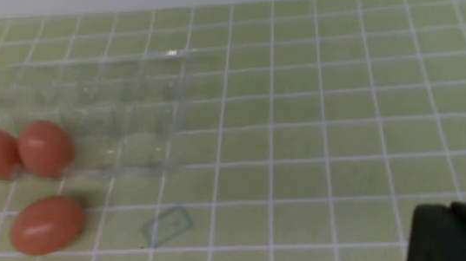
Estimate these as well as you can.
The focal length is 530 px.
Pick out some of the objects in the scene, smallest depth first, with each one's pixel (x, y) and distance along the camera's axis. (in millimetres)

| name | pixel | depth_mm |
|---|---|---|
| red egg | [49, 225] | 415 |
| red egg | [45, 150] | 452 |

